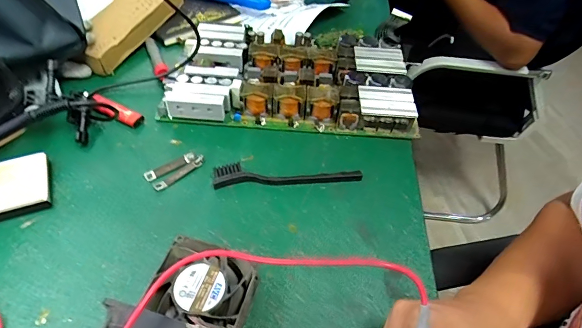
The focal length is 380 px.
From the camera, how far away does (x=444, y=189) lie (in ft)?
4.677

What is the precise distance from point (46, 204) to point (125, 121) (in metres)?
0.137

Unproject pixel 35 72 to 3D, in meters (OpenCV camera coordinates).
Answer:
(-0.344, -0.123, 0.518)

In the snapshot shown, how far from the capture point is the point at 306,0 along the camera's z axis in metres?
0.703

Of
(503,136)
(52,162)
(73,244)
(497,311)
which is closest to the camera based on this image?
(497,311)

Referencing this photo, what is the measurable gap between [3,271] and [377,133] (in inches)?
16.72

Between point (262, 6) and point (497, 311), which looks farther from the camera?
point (262, 6)

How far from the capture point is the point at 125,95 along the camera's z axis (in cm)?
53.5

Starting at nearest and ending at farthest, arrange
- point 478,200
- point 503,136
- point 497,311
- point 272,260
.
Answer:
point 272,260 → point 497,311 → point 503,136 → point 478,200

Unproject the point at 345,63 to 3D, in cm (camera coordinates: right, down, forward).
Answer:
(7.7, -14.3, 54.6)

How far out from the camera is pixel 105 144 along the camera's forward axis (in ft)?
1.533

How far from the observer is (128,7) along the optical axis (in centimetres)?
59.6

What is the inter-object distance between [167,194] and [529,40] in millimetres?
823

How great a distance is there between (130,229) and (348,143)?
27.3cm

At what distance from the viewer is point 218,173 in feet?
1.424

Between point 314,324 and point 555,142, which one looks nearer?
point 314,324

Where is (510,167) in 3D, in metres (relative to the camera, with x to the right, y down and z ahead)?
(0.900, 0.013, 1.577)

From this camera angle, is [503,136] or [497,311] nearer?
[497,311]

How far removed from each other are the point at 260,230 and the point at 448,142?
3.839 ft

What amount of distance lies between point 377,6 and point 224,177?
19.01 inches

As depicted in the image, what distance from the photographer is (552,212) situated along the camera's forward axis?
409 millimetres

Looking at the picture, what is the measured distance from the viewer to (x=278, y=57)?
54.1cm

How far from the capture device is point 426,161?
144.6cm
